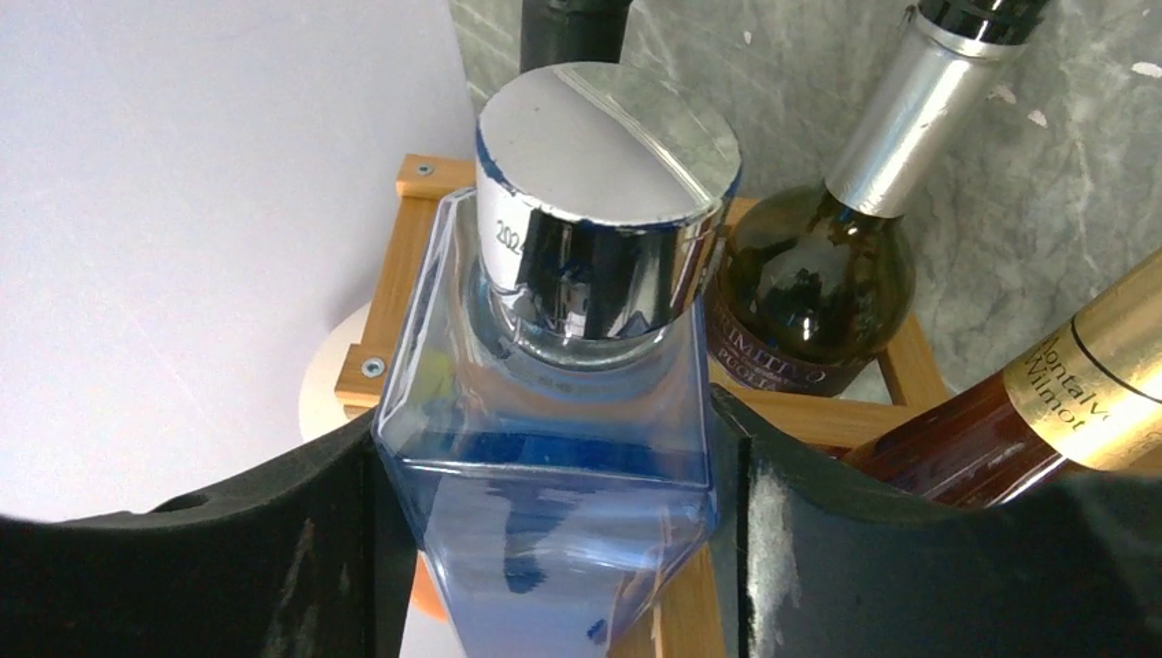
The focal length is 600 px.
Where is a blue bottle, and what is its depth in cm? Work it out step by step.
Location: (543, 417)
Opposite edges: (397, 351), (706, 371)
Size in the image = √((706 − 397)² + (371 − 351)²) = 310 px
True size ≈ 5.2 cm
Depth = focal length × true size ÷ size in the image = 600 × 5.2 ÷ 310 = 10.1 cm
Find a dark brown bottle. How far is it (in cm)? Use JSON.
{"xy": [1058, 417], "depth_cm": 12.4}
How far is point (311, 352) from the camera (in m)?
0.507
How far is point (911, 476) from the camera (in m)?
0.160
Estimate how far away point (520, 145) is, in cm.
8.1
